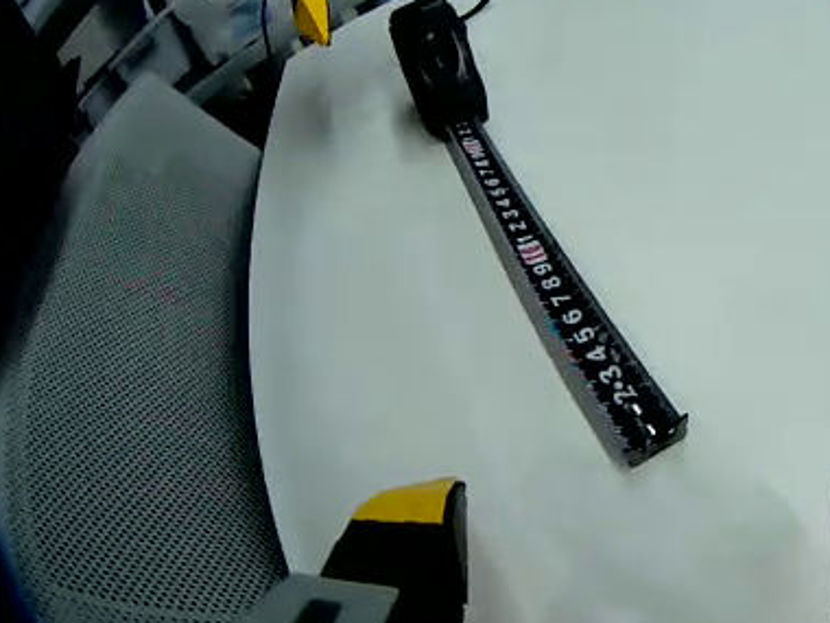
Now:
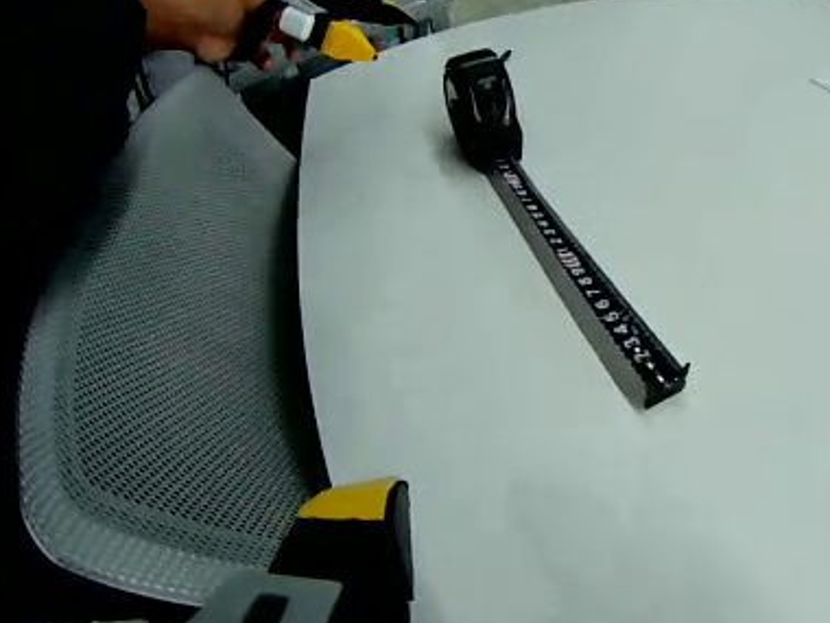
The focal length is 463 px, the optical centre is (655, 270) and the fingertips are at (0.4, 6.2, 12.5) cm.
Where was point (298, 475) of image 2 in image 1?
[258, 540]
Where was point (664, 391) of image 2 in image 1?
[654, 446]
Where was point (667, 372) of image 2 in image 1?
[659, 421]
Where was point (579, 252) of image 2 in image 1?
[546, 240]
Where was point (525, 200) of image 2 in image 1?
[484, 172]
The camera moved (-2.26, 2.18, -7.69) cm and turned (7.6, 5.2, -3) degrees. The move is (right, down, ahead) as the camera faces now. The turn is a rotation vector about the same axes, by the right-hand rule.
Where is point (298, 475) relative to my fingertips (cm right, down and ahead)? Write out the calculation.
Match in image 1: (258, 540)
Lens distortion: too large to triangulate
Estimated depth ~ 18.1 cm
Right of the camera ~ -19.9 cm
Down from the camera ~ 11.4 cm
From the fingertips = (right, down, depth) - fingertips = (-19.9, 11.4, 18.1) - (0.4, 6.2, 12.5) = (-20.3, 5.2, 5.6) cm
Would the fingertips close on that exact spot? no
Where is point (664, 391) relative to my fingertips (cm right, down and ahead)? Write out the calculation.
Match in image 1: (654, 446)
Lens distortion: small
Without the rotation = (654, 446) rotated by (-7.6, -5.2, 3) degrees = (599, 520)
Disparity in y = 520 - 391 = 129 px
Pixels from centre = 520 - 270 = 250 px
Depth = (focal length * move down - pixels from centre * move ahead) / disparity = (463 * 2.18 - 250 * (-7.69)) / 129 = (1009.34 - (-1922.5)) / 129 = 2931.84 / 129 = 22.7 cm
Right of the camera ~ 0.5 cm
Down from the camera ~ 6.1 cm
From the fingertips = (right, down, depth) - fingertips = (0.5, 6.1, 22.7) - (0.4, 6.2, 12.5) = (0.1, -0.1, 10.2) cm
Would the fingertips close on that exact spot? no
